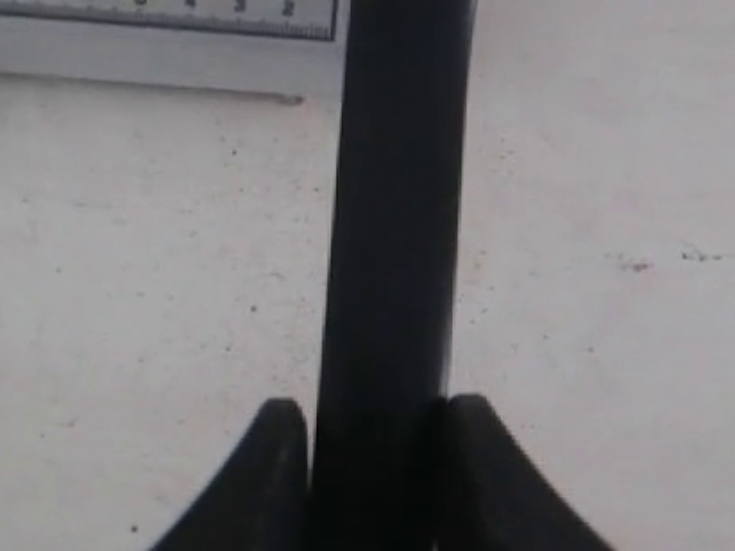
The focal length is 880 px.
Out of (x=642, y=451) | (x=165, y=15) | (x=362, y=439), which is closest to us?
(x=362, y=439)

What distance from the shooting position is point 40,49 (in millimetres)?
181

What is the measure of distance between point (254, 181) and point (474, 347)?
64 mm

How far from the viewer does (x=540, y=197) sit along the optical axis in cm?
20.5

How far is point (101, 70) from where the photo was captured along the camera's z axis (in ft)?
0.63

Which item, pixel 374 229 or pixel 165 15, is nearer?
pixel 374 229

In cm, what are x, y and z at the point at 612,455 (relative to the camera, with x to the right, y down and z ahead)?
(5.5, 4.0, 20.0)

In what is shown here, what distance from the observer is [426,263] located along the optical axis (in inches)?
4.29

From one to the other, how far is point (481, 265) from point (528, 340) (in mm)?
20

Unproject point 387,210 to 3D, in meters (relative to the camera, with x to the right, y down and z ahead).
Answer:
(0.002, -0.008, 0.109)

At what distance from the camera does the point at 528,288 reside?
203 millimetres

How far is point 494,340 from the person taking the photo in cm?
20.2

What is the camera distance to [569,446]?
0.656ft

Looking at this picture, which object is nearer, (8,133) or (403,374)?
(403,374)

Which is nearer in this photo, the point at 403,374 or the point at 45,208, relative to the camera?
the point at 403,374

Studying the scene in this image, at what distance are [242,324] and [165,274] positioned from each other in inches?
0.83

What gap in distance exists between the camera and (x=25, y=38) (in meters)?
0.18

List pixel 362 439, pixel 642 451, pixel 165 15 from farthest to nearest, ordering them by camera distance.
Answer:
pixel 642 451, pixel 165 15, pixel 362 439

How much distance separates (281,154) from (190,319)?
1.70 inches

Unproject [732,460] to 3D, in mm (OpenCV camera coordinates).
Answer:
(81, 41, 200)

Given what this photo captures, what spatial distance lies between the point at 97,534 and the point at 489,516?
0.14 metres

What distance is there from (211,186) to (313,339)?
0.04 meters

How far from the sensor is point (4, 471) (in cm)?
19.7
